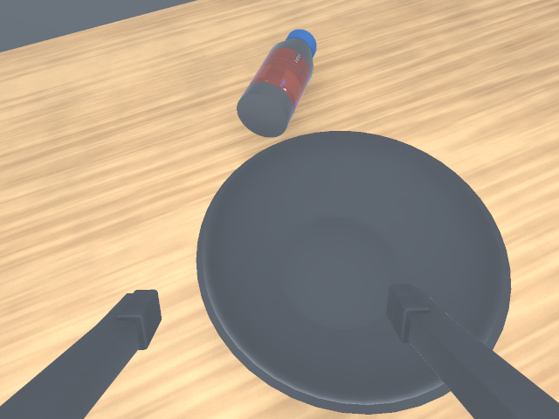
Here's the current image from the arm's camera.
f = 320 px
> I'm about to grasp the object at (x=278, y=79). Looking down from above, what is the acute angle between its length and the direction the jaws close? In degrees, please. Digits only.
69
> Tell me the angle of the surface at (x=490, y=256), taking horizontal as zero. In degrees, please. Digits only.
76
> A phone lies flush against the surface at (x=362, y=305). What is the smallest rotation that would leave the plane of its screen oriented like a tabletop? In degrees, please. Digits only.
0
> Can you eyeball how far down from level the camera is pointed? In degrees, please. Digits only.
57
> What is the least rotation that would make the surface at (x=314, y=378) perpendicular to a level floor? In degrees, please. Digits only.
42
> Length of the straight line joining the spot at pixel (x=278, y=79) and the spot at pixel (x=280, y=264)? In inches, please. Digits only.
6
